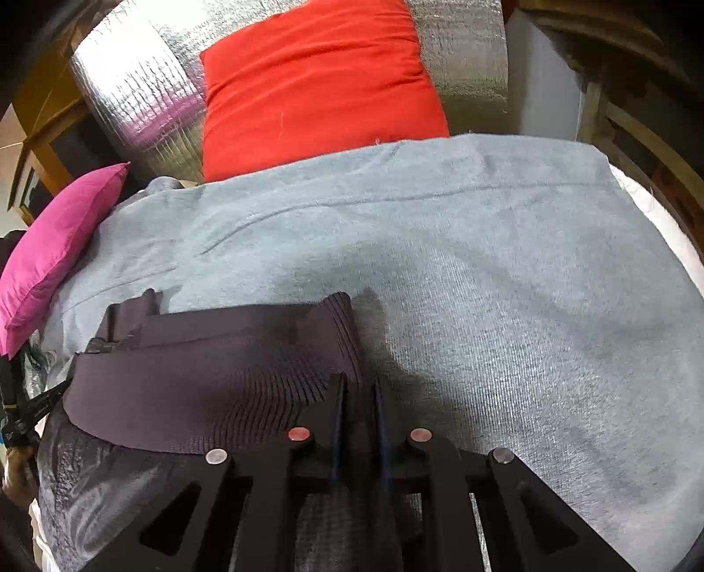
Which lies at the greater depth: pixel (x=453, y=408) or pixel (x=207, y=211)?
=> Pixel (x=207, y=211) is the more distant one.
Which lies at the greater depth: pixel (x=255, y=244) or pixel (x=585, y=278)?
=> Pixel (x=255, y=244) is the more distant one.
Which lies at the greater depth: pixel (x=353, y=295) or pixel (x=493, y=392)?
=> Pixel (x=353, y=295) is the more distant one.
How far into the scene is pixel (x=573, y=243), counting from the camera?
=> Close to 5.6in.
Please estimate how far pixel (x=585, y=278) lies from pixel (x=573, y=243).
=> Best guess: 1.2in.
